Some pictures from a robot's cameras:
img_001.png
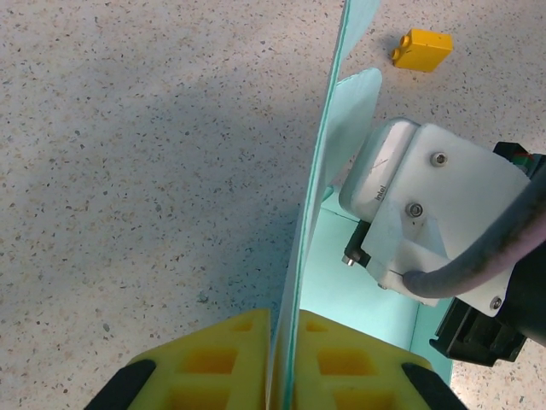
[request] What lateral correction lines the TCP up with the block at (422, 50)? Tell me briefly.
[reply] I'd say 0.124 meters to the right.
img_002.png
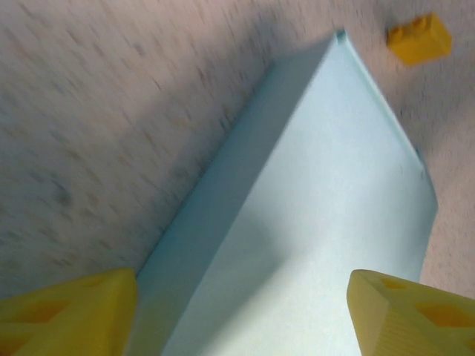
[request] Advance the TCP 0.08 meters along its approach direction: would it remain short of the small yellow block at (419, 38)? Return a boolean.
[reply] true
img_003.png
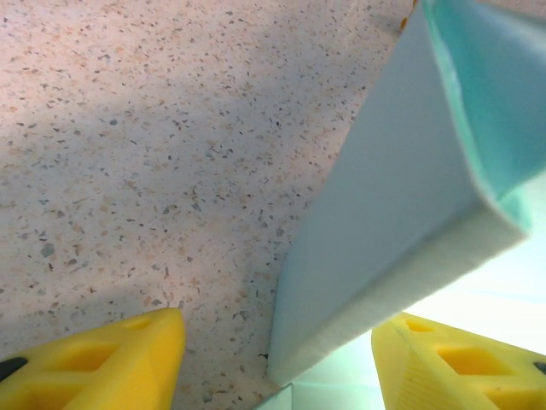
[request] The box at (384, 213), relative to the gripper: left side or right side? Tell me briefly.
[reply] I'd say right.
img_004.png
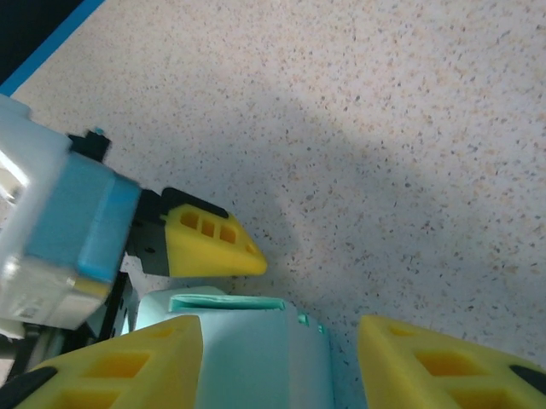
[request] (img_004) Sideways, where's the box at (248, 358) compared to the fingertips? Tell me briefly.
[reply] 0.010 meters to the left to line up with the box at (248, 358).
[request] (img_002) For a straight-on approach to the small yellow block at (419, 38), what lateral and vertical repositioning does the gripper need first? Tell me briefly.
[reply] The move is 0.131 meters to the right and 0.068 meters up.
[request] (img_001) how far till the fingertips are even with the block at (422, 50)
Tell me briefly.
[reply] 0.250 meters or so.
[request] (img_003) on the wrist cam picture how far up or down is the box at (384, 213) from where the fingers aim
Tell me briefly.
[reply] 0.047 meters up in the wrist view.
